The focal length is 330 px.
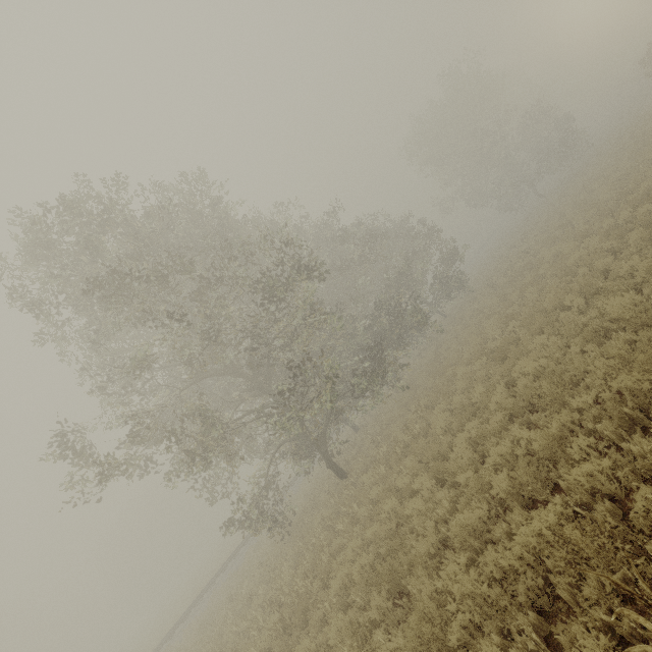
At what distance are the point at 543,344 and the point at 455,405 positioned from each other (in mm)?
3266

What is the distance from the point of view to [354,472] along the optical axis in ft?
47.3

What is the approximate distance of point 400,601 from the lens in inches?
247

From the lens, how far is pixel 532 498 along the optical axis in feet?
19.0

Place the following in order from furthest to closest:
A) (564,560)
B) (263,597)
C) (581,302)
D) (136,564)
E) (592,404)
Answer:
(136,564) > (263,597) > (581,302) > (592,404) > (564,560)

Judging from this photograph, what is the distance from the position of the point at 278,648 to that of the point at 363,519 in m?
3.89

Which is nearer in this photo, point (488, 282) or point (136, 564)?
point (488, 282)

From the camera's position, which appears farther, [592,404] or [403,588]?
[403,588]

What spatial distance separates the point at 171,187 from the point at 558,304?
17.8 metres

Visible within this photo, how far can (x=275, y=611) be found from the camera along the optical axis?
32.0 ft

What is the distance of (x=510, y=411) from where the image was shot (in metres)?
8.02

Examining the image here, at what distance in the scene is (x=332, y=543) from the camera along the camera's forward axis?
10.4 metres

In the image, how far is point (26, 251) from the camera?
1237 centimetres

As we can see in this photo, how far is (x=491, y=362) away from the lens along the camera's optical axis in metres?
11.5

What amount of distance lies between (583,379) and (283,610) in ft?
32.8

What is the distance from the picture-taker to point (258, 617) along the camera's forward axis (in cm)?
1058

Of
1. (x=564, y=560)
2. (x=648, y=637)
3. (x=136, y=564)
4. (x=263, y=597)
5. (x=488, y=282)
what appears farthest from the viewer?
(x=136, y=564)

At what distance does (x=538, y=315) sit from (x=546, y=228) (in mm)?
16311

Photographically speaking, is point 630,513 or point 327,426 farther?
point 327,426

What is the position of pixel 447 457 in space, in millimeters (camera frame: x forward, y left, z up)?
(9305, -3475, -3765)
